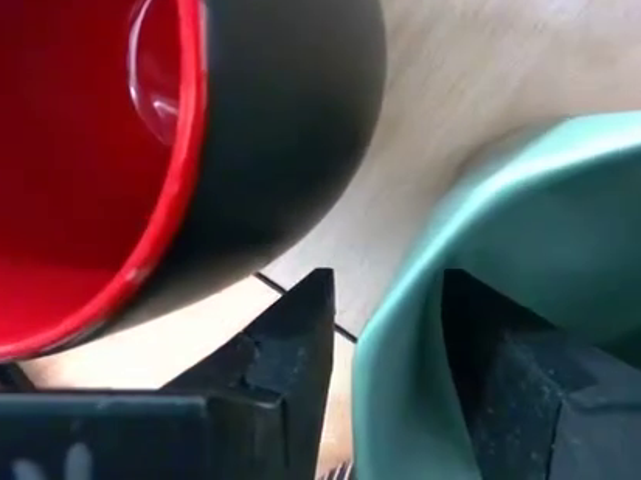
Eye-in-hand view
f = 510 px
In image coordinates, the dark red mug @ 5,123 lies on the following side of the gripper: left.
Carrying the teal-green mug @ 579,232 to the dark red mug @ 5,123 means a horizontal move to the left in the frame.
The teal-green mug @ 579,232 is the target; the vertical direction the dark red mug @ 5,123 needs to travel in the image is down.
